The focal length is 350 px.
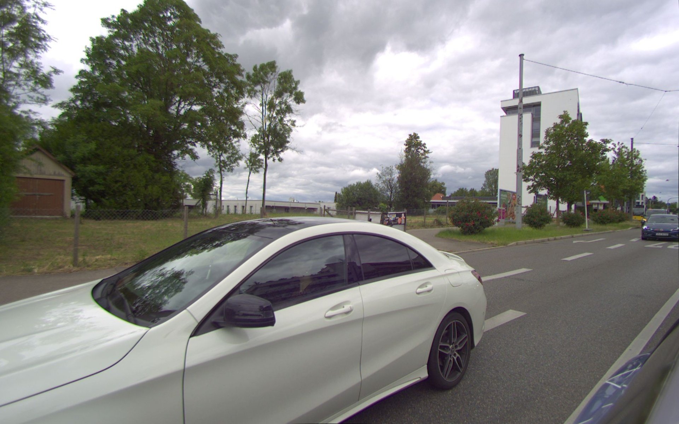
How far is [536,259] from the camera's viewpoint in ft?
35.6

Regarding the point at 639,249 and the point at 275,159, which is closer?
the point at 639,249

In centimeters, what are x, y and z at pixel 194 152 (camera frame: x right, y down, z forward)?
(-954, -360, 2383)

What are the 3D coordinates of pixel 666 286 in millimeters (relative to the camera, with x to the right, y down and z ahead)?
(6544, 1488, 6941)

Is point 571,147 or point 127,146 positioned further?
point 571,147

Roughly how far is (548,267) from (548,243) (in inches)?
309

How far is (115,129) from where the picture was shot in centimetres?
2163

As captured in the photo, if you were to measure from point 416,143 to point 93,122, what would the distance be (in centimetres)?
5219

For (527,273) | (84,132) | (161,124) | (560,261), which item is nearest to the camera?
(527,273)

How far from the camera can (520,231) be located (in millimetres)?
18290

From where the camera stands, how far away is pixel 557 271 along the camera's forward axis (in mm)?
8747

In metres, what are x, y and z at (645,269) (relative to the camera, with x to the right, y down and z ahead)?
(7.99, 1.52, 9.02)

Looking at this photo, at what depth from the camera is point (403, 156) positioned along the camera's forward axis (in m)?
61.6

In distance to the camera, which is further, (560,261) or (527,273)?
(560,261)

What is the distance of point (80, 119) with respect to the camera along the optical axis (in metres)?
21.4

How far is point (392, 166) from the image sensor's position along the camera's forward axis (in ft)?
198

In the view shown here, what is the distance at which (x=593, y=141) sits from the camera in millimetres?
24501

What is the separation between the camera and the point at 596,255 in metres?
12.1

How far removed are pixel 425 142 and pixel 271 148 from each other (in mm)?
39574

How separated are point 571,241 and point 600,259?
24.3 feet

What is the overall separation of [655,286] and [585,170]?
24.5m

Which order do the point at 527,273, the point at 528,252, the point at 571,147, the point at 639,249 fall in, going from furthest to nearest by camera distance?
the point at 571,147, the point at 639,249, the point at 528,252, the point at 527,273

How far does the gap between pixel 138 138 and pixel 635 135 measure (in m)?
57.9
